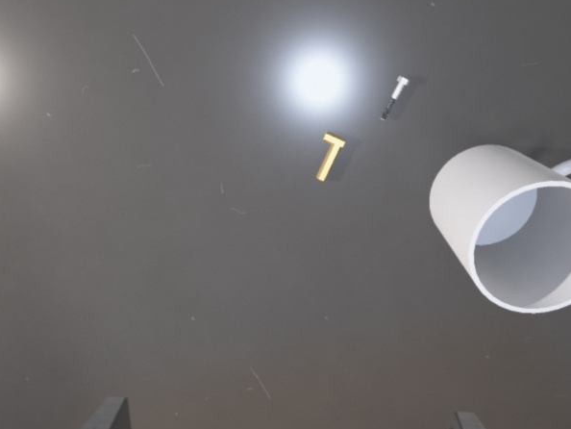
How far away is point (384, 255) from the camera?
16.55 inches

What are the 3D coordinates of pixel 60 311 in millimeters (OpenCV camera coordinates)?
(-218, 93, 460)

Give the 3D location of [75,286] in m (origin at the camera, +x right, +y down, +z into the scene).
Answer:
(-0.198, 0.068, 0.450)

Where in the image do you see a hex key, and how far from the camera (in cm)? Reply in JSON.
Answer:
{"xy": [331, 154], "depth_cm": 38.6}

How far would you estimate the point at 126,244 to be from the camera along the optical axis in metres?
0.432

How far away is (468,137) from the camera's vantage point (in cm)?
38.2

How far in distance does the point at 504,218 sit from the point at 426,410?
0.691 feet

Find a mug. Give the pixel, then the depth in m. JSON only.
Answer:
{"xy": [524, 232], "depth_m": 0.392}

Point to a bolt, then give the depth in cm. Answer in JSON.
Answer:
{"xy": [395, 95], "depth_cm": 36.9}

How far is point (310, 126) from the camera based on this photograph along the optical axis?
1.269 ft

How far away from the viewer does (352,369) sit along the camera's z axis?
1.517 ft

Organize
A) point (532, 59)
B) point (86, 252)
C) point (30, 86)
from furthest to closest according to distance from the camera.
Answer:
point (86, 252) → point (30, 86) → point (532, 59)

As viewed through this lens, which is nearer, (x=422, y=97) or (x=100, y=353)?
(x=422, y=97)

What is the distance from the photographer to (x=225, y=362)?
1.536 ft

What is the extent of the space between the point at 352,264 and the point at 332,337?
0.079m

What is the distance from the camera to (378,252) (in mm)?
420

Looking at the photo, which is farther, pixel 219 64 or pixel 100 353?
pixel 100 353

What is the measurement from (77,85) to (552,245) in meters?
0.390

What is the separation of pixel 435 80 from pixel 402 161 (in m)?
0.067

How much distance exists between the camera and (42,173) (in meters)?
0.414
